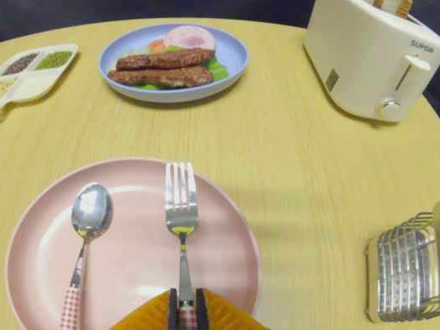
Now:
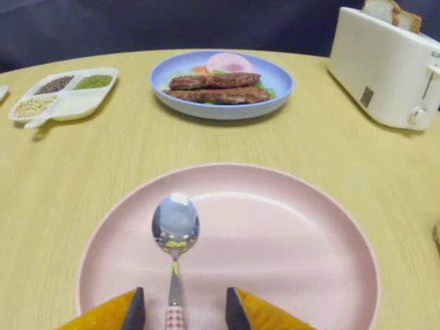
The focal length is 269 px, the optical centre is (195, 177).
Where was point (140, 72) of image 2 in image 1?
[96, 50]
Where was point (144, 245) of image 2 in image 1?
[66, 231]
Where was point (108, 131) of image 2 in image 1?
[57, 113]
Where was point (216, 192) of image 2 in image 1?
[131, 186]
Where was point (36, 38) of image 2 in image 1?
[13, 12]
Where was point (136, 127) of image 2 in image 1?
[81, 109]
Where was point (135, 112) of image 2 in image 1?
[84, 93]
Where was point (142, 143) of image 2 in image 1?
[82, 128]
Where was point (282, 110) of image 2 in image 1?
[230, 91]
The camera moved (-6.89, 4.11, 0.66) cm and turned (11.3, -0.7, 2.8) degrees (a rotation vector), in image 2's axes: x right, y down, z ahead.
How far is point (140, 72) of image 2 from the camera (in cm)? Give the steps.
Same point in image 1: (96, 50)
Lens distortion: too large to triangulate
Estimated depth ≈ 42.2 cm
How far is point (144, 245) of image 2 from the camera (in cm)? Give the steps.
Same point in image 1: (66, 231)
Lens distortion: too large to triangulate
Estimated depth ≈ 18.5 cm
